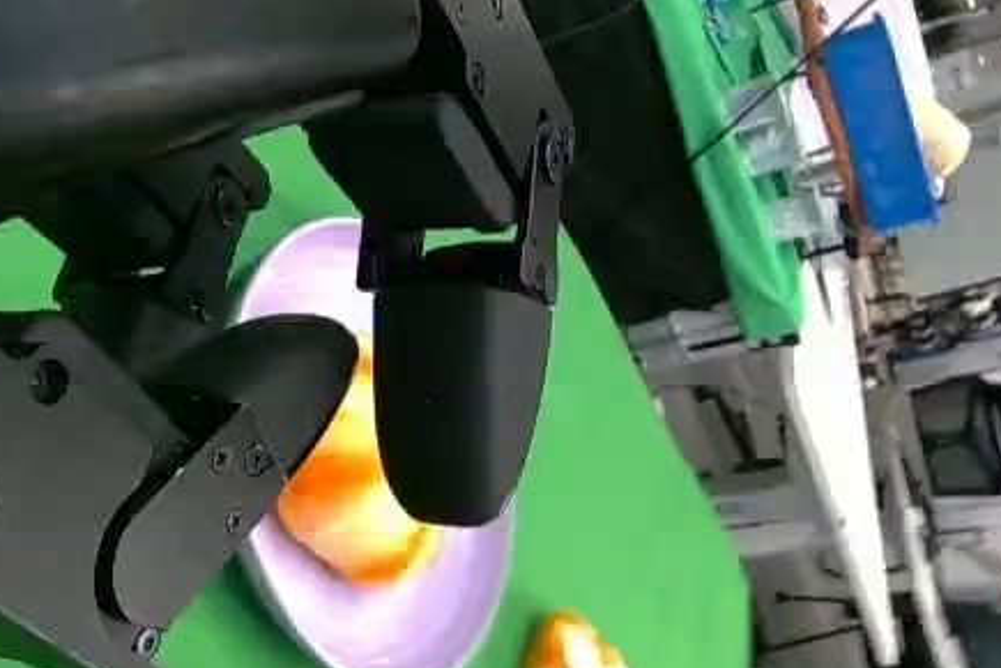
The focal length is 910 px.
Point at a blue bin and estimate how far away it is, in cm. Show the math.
Pixel: (893, 178)
Endpoints: (852, 28), (906, 226)
Apparent size = √((906 − 852)² + (226 − 28)²) = 205 px
Real size ≈ 23.2 cm
Distance = focal length × real size ÷ apparent size = 910 × 23.2 ÷ 205 = 103.0 cm
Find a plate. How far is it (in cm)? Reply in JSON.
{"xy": [396, 639], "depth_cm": 37.5}
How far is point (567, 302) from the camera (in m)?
0.668
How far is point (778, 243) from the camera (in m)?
1.033
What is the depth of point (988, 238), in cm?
125.8
